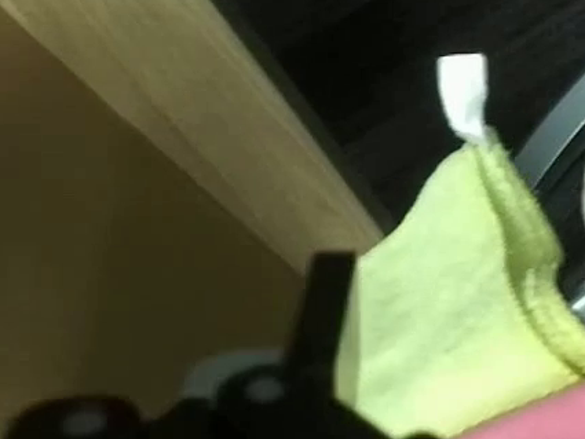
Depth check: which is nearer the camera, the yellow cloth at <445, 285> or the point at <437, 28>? yellow cloth at <445, 285>
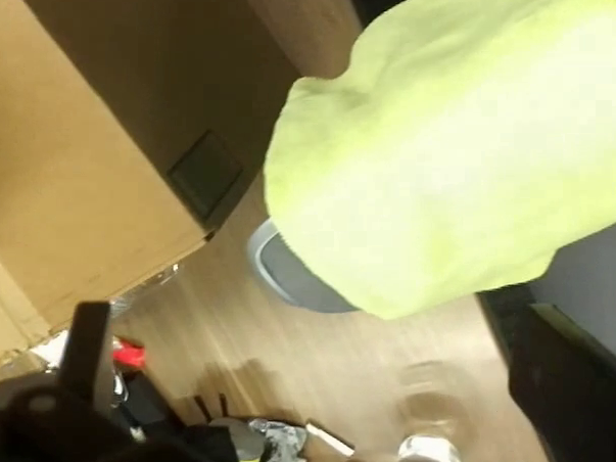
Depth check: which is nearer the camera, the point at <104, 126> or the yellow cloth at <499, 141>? yellow cloth at <499, 141>
